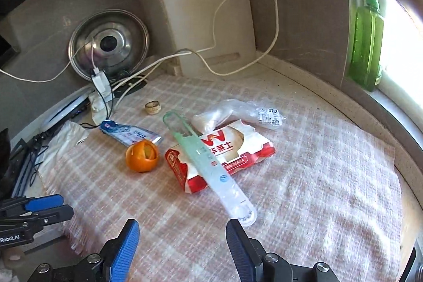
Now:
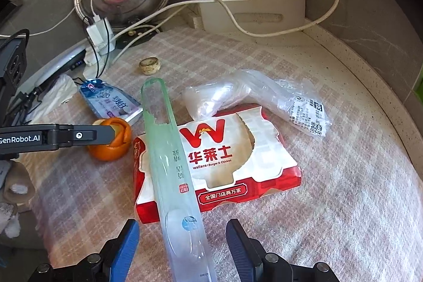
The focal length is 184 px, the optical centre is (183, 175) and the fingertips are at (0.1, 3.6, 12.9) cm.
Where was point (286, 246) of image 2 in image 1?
[280, 186]
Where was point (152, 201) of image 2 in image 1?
[197, 175]
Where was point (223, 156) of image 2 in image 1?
[228, 147]
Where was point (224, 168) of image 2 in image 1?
[230, 153]
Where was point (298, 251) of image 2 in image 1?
[288, 187]
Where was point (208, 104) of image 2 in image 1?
[210, 122]
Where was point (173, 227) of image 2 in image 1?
[215, 183]
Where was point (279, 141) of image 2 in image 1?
[256, 132]
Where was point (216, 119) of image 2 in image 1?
[217, 130]
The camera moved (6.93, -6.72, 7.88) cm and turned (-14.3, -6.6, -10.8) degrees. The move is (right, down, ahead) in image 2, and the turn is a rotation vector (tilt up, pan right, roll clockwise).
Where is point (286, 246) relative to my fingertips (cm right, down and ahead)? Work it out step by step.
Match in image 1: (280, 186)
Lens distortion: too large to triangulate
Depth ≈ 12.2 cm
Right of the camera ≈ 8.2 cm
Down from the camera ≈ 5.7 cm
Offset = (right, down, depth) - fingertips = (8.2, 5.7, 12.2) - (0.1, 3.6, 12.9) = (8.1, 2.1, -0.7) cm
Would the fingertips close on that exact spot? no
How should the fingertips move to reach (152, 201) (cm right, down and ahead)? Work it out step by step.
Match in image 1: (197, 175)
Lens distortion: small
Corrected for the turn = (197, 175) rotated by (14.3, 6.6, 10.8) degrees = (224, 133)
Disparity in x = 224 - 152 = 72 px
Pixels from centre = 224 - 183 = 41 px
Depth = (focal length × move right - pixels from centre × move ahead) / disparity = (184 × 6.93 - 41 × 7.88) / 72 = (1275.12 - 323.08) / 72 = 952.04 / 72 = 13.2 cm
Right of the camera = (x - centre x) × depth / focal length = (152 - 183) × 13.2 / 184 = -2.2 cm
Down from the camera = (y - centre y) × depth / focal length = (201 - 175) × 13.2 / 184 = 1.9 cm
Offset = (right, down, depth) - fingertips = (-2.2, 1.9, 13.2) - (0.1, 3.6, 12.9) = (-2.3, -1.7, 0.3) cm
Would the fingertips close on that exact spot? maybe
